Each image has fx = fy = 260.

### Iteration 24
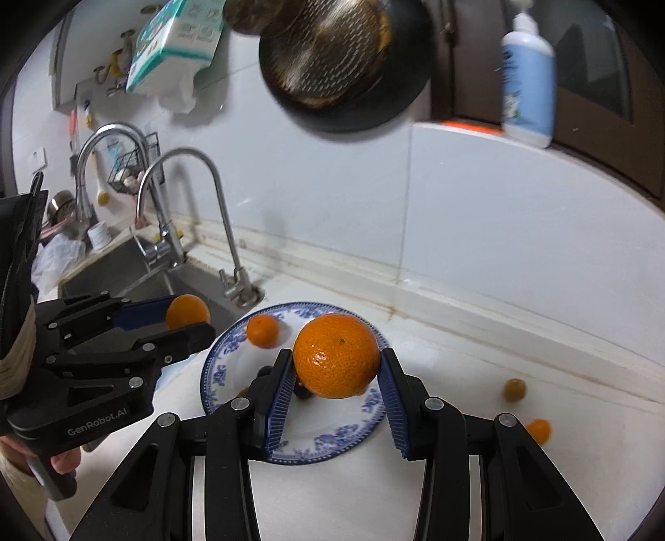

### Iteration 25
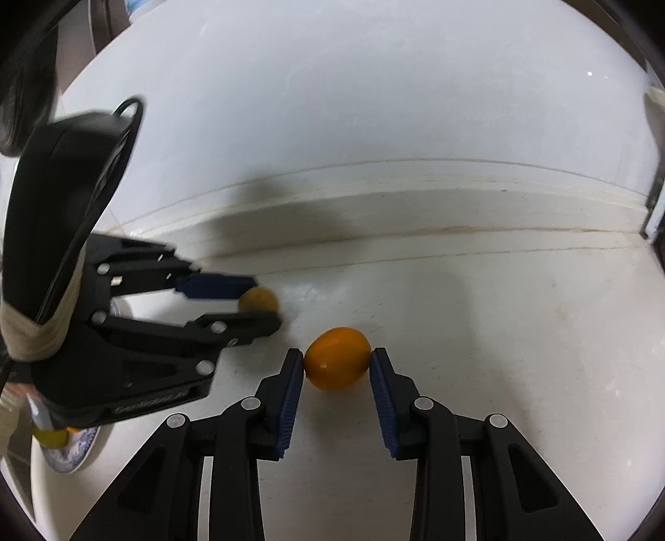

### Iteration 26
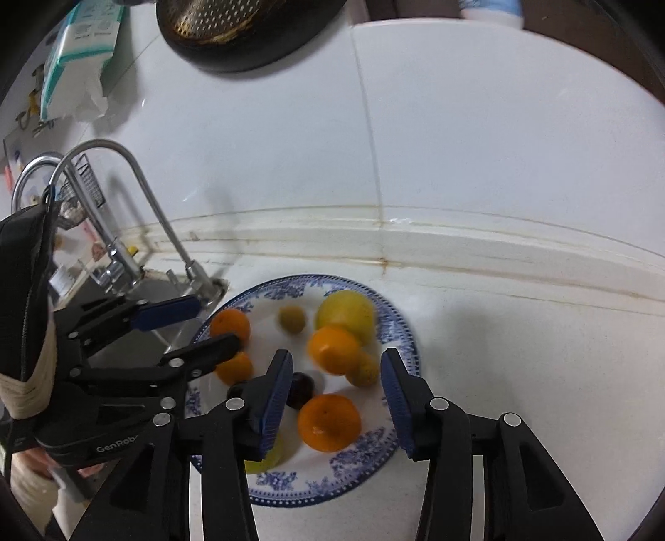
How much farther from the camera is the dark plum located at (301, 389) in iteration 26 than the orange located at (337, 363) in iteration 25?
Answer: 2.3 inches.
